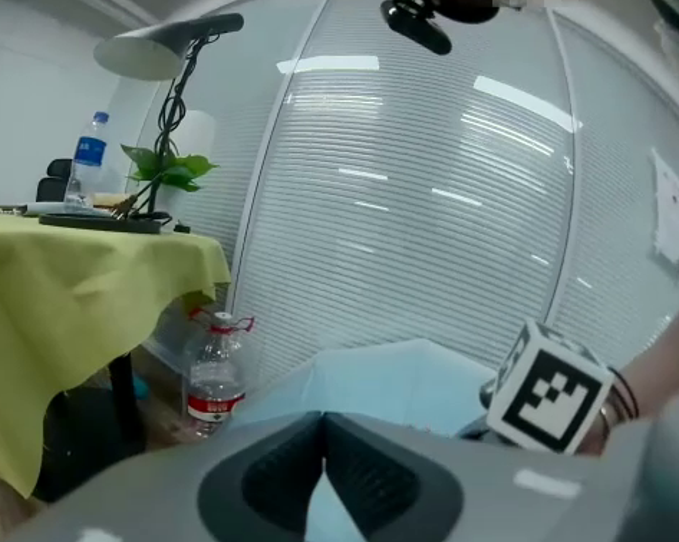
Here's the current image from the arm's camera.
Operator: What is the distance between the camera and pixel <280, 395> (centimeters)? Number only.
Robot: 41.6
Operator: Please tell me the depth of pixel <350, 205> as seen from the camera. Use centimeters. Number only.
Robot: 73.5
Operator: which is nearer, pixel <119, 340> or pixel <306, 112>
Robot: pixel <119, 340>
